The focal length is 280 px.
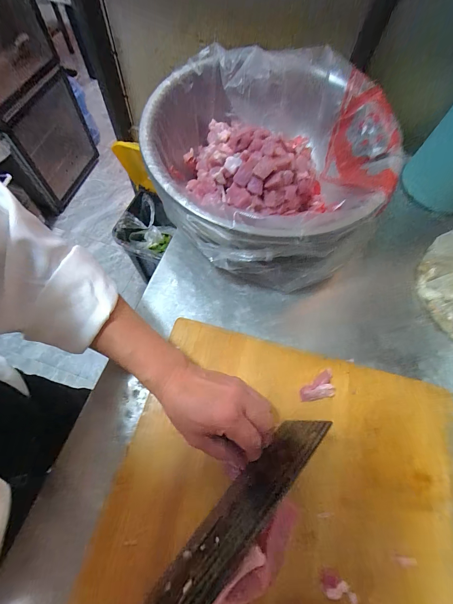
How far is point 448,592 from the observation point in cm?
26.7

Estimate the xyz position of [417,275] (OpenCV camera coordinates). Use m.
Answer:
(0.295, -0.041, 0.427)

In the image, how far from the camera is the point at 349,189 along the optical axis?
0.37 metres

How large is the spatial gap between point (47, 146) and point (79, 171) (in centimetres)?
17.9

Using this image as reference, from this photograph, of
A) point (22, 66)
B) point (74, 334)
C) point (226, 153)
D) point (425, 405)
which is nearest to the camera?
point (74, 334)

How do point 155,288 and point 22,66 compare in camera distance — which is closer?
point 155,288

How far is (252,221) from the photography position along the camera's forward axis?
12.05 inches

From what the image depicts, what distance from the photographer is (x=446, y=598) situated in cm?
26.5

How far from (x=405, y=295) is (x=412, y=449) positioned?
21.3cm

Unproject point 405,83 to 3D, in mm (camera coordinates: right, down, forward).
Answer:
(310, -379, 478)

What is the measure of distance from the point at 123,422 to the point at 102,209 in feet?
4.42

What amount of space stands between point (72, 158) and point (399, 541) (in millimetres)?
1939

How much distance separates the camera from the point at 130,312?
0.956 feet

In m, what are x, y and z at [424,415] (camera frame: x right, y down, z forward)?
(0.235, 0.135, 0.328)

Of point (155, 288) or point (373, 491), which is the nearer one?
point (373, 491)

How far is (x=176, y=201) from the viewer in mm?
323

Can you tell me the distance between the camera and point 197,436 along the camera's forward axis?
10.47 inches

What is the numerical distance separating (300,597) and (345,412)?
176mm

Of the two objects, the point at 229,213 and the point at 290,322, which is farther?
the point at 290,322

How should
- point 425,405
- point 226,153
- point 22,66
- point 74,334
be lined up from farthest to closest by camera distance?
point 22,66
point 226,153
point 425,405
point 74,334

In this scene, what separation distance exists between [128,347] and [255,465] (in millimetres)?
173

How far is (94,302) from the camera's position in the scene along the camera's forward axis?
0.26 m

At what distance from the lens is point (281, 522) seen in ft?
0.91
